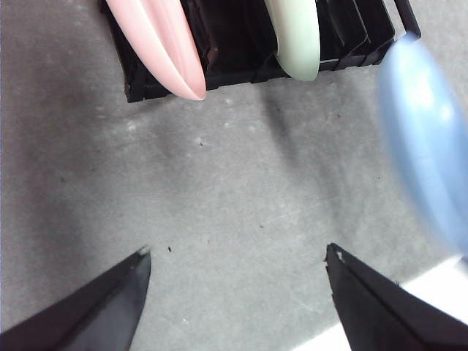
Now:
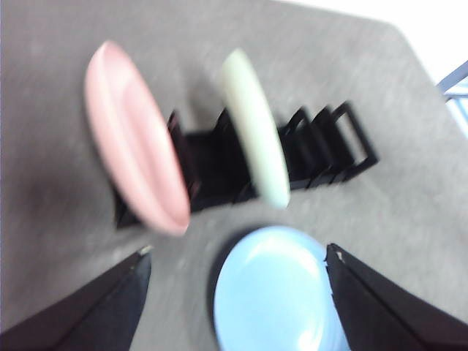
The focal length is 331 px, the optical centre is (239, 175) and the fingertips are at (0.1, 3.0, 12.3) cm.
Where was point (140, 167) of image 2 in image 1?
[149, 16]
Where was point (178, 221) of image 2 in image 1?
[193, 88]
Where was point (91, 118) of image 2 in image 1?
out of view
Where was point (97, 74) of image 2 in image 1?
out of view
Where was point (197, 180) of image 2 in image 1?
[213, 46]
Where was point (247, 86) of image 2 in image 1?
out of view
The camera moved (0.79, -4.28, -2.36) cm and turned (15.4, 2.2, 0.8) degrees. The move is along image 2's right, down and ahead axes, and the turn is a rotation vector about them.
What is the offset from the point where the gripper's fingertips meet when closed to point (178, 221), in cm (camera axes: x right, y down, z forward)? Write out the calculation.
Match in image 1: (193, 88)
Lens distortion: small
Corrected for the turn = (193, 88) rotated by (-15.4, -2.2, -0.8) degrees = (181, 179)
Shift in y = 179 - 221 = -42 px
Pixels from centre = 179 - 175 = 4 px
Depth = (focal length * move down - pixels from centre * move ahead) / shift = (331 * (-4.28) - 4 * (-2.36)) / (-42) = (-1416.68 - (-9.44)) / (-42) = -1407.24 / (-42) = 33.5 cm
Right of the camera = (x - centre x) * depth / focal length = (178 - 239) * 33.5 / 331 = -6.2 cm
Down from the camera = (y - centre y) * depth / focal length = (221 - 175) * 33.5 / 331 = 4.7 cm
From the fingertips = (right, down, depth) - fingertips = (-6.2, 4.7, 33.5) - (0.1, 3.0, 12.3) = (-6.3, 1.7, 21.2) cm
If I closed now, would that point be between the fingertips? no
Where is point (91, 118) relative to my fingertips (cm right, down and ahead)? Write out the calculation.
Match in image 1: out of view, so can't triangulate
Depth ≈ 27.3 cm
Right of the camera = (x - centre x) * depth / focal length = (91 - 239) * 27.3 / 331 = -12.2 cm
Down from the camera = (y - centre y) * depth / focal length = (118 - 175) * 27.3 / 331 = -4.7 cm
From the fingertips = (right, down, depth) - fingertips = (-12.2, -4.7, 27.3) - (0.1, 3.0, 12.3) = (-12.3, -7.7, 15.0) cm
If I closed now, would that point be between the fingertips? no
